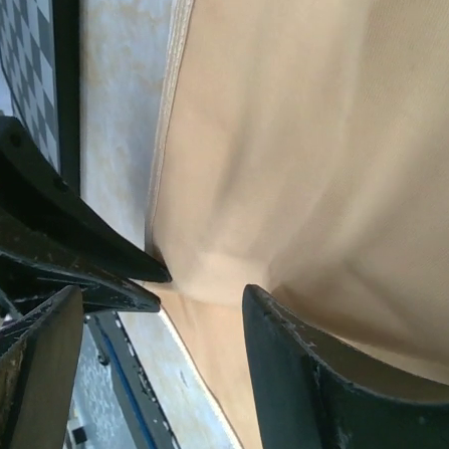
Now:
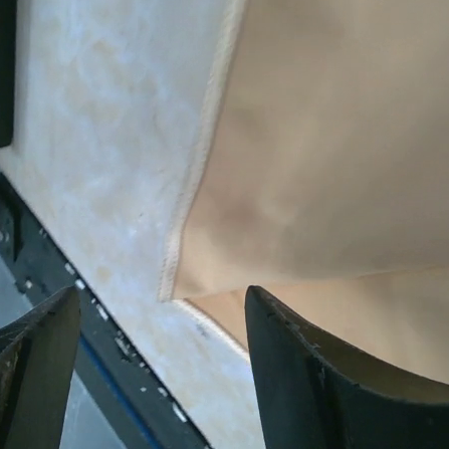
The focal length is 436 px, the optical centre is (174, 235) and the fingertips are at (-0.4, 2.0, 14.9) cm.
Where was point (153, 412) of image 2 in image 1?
[161, 442]
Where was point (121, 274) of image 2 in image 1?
[139, 321]
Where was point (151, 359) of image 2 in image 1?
[158, 395]
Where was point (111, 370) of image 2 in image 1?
[137, 400]
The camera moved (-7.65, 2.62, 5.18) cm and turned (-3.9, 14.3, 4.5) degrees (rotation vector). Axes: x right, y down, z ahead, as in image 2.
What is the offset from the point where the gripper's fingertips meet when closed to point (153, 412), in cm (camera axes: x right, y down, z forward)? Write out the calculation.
Match in image 1: (161, 442)
Lens distortion: small
Without the rotation = (161, 442) rotated by (3.9, -14.3, -4.5) degrees = (67, 418)
Disparity in x = 67 - 153 = -86 px
Pixels from centre = 67 - 174 = -107 px
Depth = (focal length * move right - pixels from centre * move ahead) / disparity = (436 * (-7.65) - (-107) * 5.18) / (-86) = (-3335.4 - (-554.26)) / (-86) = -2781.14 / (-86) = 32.3 cm
Right of the camera ≈ -1.6 cm
Down from the camera ≈ 13.3 cm
From the fingertips = (right, down, depth) - fingertips = (-1.6, 13.3, 32.3) - (-0.4, 2.0, 14.9) = (-1.2, 11.3, 17.4) cm
Is that point where the fingertips would close? no
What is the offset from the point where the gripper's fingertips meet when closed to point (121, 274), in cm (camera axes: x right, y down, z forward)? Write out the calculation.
Match in image 1: (139, 321)
Lens distortion: small
Without the rotation = (139, 321) rotated by (3.9, -14.3, -4.5) degrees = (32, 301)
Disparity in x = 32 - 121 = -89 px
Pixels from centre = 32 - 174 = -142 px
Depth = (focal length * move right - pixels from centre * move ahead) / disparity = (436 * (-7.65) - (-142) * 5.18) / (-89) = (-3335.4 - (-735.56)) / (-89) = -2599.84 / (-89) = 29.2 cm
Right of the camera = (x - centre x) * depth / focal length = (121 - 174) * 29.2 / 436 = -3.5 cm
Down from the camera = (y - centre y) * depth / focal length = (274 - 235) * 29.2 / 436 = 2.6 cm
From the fingertips = (right, down, depth) - fingertips = (-3.5, 2.6, 29.2) - (-0.4, 2.0, 14.9) = (-3.1, 0.6, 14.3) cm
Is that point where the fingertips would close? no
